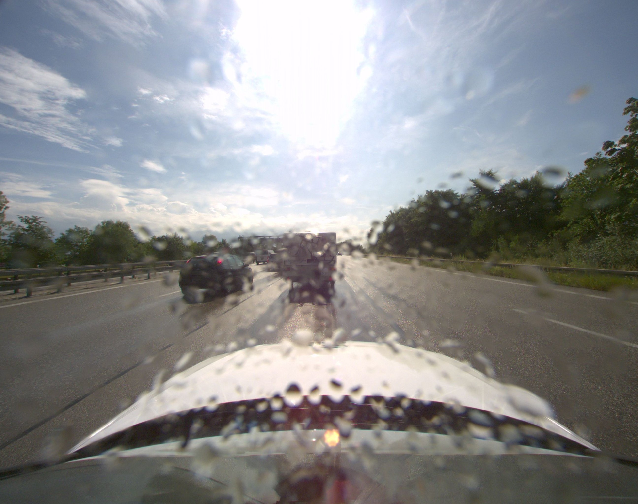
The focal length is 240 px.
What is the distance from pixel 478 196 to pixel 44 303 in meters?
31.7

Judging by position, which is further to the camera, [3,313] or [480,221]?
[480,221]

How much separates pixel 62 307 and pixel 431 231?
3272cm

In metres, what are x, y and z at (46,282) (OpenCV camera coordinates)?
(-10.81, 1.24, 9.32)

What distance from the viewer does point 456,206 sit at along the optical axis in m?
27.8

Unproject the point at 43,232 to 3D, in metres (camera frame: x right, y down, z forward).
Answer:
(-45.01, -2.90, 38.33)

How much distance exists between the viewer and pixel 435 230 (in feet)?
96.7

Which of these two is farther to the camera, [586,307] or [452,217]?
[452,217]

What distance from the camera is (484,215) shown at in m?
22.3

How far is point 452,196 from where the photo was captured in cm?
2755

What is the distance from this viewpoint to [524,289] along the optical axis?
913cm

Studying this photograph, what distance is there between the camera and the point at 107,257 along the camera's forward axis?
4008cm

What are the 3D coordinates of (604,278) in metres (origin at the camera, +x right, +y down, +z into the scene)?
(10.46, 1.02, 8.89)

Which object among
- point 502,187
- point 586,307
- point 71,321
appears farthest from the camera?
point 502,187

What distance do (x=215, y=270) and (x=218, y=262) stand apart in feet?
1.25

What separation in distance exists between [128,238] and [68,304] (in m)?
50.6

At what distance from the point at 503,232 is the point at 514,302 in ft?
60.3

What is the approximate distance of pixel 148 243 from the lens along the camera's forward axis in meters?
60.9

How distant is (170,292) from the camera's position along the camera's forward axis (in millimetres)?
9334

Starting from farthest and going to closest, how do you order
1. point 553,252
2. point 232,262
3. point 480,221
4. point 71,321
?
1. point 480,221
2. point 553,252
3. point 232,262
4. point 71,321

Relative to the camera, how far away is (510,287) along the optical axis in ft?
31.9

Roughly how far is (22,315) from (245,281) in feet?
20.5

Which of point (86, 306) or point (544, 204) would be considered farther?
point (544, 204)
